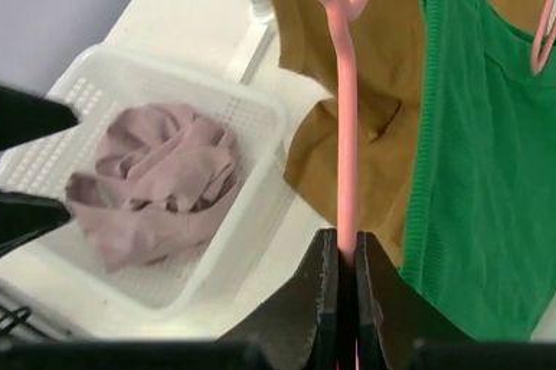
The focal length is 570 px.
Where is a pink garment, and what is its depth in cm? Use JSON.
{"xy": [162, 190], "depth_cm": 63.2}
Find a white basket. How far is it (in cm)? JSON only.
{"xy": [107, 81], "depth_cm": 76.0}
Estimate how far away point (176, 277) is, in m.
0.664
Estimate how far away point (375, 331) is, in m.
0.081
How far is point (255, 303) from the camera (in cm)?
63.0
